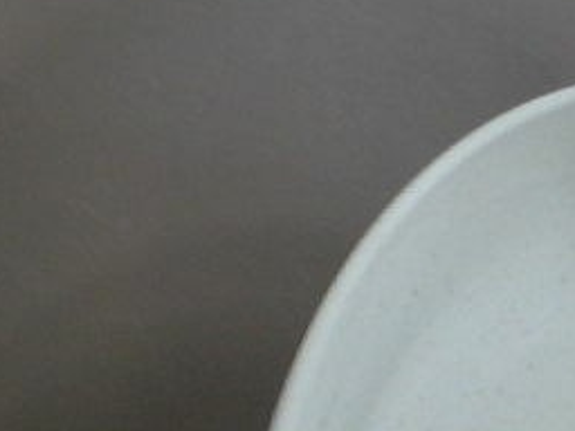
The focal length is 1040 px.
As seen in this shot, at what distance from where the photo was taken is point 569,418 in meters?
0.214

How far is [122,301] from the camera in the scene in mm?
228

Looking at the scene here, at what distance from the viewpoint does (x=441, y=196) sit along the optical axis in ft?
0.620

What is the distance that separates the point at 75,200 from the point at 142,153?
1.9cm

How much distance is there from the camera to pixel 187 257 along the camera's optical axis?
23.6 centimetres

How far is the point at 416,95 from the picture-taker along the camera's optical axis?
26.9 centimetres

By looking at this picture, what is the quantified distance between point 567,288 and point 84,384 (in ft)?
0.328

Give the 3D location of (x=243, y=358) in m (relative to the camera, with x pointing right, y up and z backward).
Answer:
(-0.010, -0.032, -0.239)

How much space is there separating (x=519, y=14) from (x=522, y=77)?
0.058 feet

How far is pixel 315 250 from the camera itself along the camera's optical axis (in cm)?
25.1

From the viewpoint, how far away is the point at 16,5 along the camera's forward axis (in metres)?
0.224

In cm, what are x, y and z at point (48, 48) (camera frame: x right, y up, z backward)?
(-5.3, 3.7, -22.6)

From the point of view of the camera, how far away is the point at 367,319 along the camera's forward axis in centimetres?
18.6

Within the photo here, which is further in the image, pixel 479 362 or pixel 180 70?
pixel 180 70

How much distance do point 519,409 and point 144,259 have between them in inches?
3.26

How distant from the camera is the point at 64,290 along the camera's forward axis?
0.222 meters

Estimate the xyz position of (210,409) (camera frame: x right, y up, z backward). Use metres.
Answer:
(-0.017, -0.042, -0.234)

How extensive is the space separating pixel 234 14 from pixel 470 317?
9.3 centimetres

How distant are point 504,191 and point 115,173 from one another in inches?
3.31
